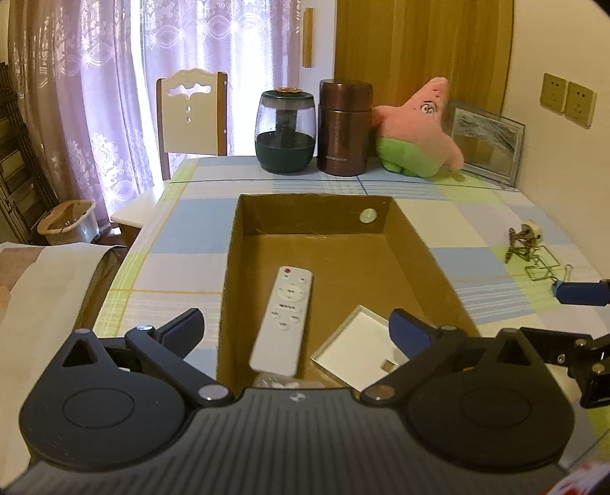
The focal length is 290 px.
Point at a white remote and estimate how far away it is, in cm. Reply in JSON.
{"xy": [276, 349], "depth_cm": 23.4}
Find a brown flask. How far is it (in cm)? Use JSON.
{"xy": [346, 102], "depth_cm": 49.0}
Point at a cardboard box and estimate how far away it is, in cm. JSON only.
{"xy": [378, 265], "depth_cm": 35.6}
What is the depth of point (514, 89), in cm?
51.8
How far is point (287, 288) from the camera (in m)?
0.301
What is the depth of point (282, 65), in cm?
120.3
